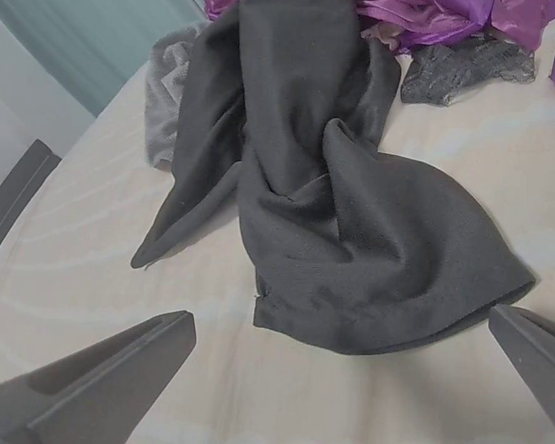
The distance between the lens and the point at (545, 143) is 12cm.
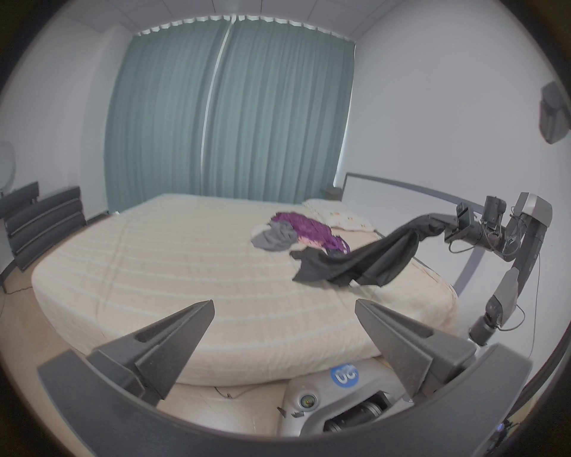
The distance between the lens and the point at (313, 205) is 148cm.
